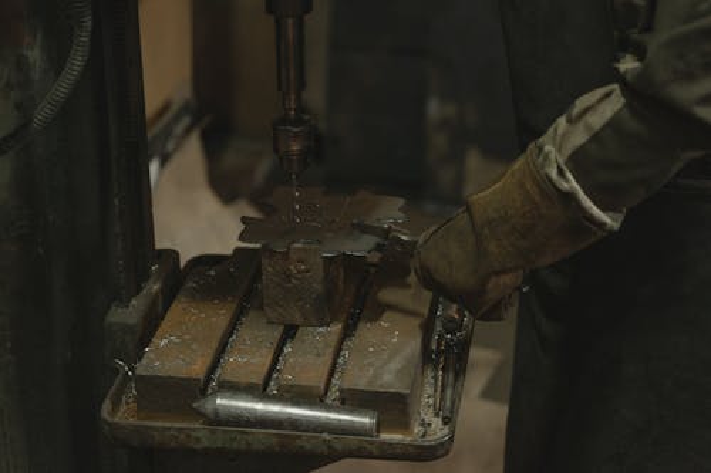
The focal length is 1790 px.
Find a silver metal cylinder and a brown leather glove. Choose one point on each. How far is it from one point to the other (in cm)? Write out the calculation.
Silver metal cylinder: pixel (287, 415), depth: about 219.1 cm
Brown leather glove: pixel (502, 237), depth: about 219.7 cm
Difference in the image plane: about 34.2 cm
Depth difference = 219.7 - 219.1 = 0.6 cm
Distance = sqrt(difference in the image plane^2 + depth difference^2) = sqrt(34.2^2 + 0.6^2) = 34.2 cm
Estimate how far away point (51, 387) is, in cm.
238.9
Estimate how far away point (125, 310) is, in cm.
236.2
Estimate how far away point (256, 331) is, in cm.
234.8
